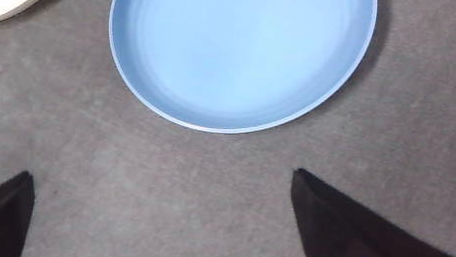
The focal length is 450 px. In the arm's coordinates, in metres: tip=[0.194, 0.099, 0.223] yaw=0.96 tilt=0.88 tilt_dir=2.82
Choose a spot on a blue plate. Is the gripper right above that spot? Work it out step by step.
Blue plate: pixel (244, 7)
Going straight down, the gripper lands at: (261, 254)
Offset right in the picture ≈ 0.004 m
Offset up in the picture ≈ 0.184 m
Picture right, in the arm's axes = (cos(yaw), sin(yaw)) = (cos(0.96), sin(0.96)) = (0.574, 0.819)
Picture up, in the arm's axes = (-sin(yaw), cos(yaw)) = (-0.819, 0.574)
Move = offset right · picture right + offset up · picture up = 0.004 · (0.574, 0.819) + 0.184 · (-0.819, 0.574) = (-0.148, 0.109) m
New position = tip + move = (0.194, 0.099) + (-0.148, 0.109) = (0.046, 0.208) m
Distance to move = √((-0.148)² + 0.109²) = 0.184 m
Lined up (within 0.02 m)? 0.184 ≥ 0.02, so no
